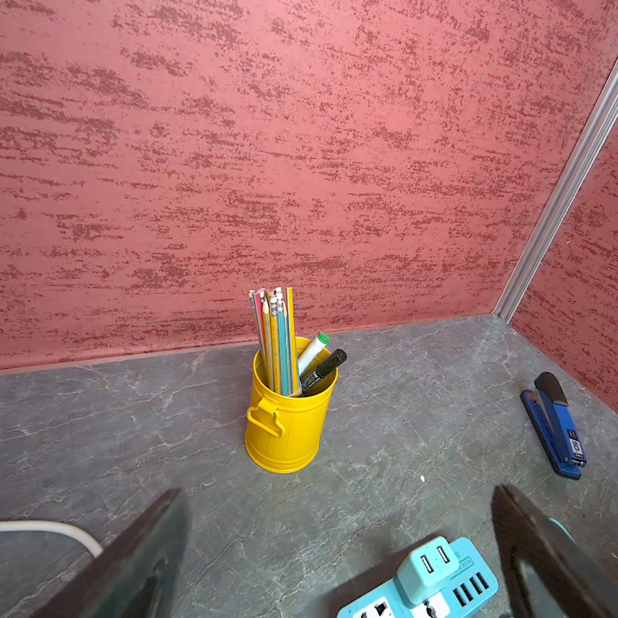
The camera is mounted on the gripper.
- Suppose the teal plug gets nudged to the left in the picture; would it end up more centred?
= yes
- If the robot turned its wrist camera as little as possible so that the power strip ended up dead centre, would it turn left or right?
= right
